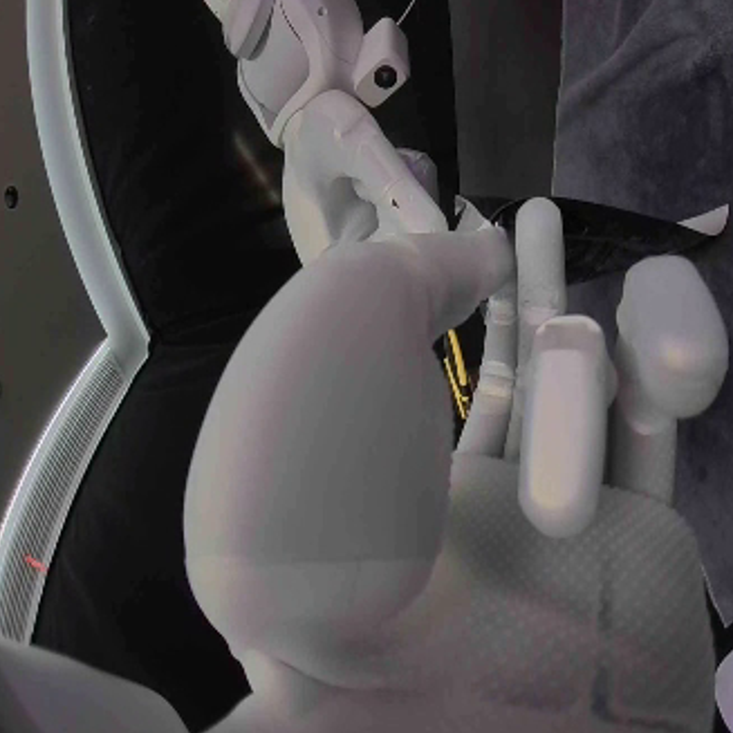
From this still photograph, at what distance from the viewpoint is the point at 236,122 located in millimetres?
955

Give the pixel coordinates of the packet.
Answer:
[610,238]

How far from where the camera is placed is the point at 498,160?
0.366m

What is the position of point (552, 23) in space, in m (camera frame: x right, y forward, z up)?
(0.155, 0.165, 0.250)

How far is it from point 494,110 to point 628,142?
27.5 cm

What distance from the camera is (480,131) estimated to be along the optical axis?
409 millimetres

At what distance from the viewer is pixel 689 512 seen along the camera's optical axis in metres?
0.121

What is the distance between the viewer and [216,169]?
3.457ft

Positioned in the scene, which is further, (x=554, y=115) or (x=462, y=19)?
(x=462, y=19)

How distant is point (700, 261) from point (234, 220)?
137.4 cm

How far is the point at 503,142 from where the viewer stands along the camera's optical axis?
0.339m

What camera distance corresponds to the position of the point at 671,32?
0.206 ft

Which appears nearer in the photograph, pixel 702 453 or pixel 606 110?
pixel 702 453

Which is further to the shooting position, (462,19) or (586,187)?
(462,19)

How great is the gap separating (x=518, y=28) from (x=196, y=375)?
4.834ft

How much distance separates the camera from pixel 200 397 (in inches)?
48.37

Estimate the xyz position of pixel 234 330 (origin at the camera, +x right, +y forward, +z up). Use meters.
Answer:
(-0.630, 1.400, 0.120)

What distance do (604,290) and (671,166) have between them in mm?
108
